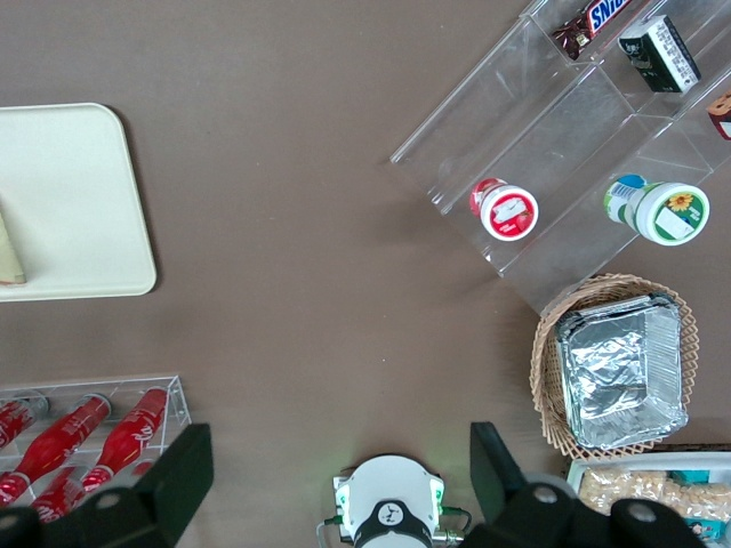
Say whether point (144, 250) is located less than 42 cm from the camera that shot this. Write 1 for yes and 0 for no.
0
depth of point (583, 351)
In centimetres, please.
I'd estimate 59.7 cm.
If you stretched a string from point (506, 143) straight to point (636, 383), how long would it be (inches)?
I'd say 14.5 in.
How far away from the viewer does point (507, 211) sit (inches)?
It's roughly 16.7 in from the lens.
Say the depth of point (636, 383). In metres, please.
It's roughly 0.616 m from the lens.
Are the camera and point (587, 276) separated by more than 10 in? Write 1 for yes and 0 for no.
1
